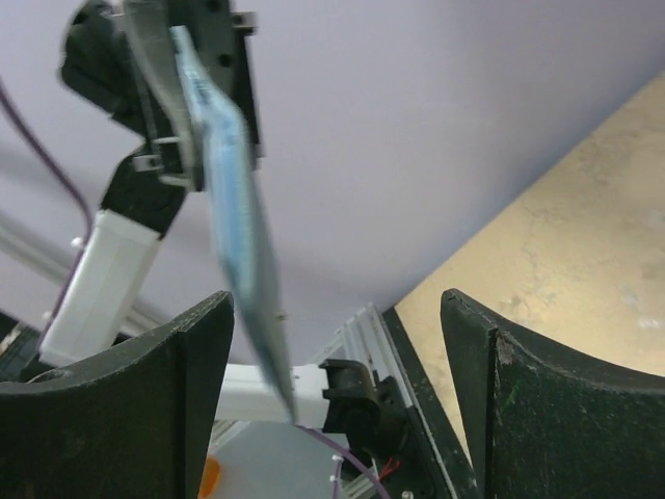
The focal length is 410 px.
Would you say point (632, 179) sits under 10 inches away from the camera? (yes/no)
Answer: No.
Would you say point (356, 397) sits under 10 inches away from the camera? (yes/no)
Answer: No.
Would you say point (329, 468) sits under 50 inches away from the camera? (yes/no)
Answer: Yes.
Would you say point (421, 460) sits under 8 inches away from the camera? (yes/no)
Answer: No.
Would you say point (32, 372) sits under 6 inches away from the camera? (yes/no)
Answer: No.
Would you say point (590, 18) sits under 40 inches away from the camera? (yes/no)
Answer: Yes.
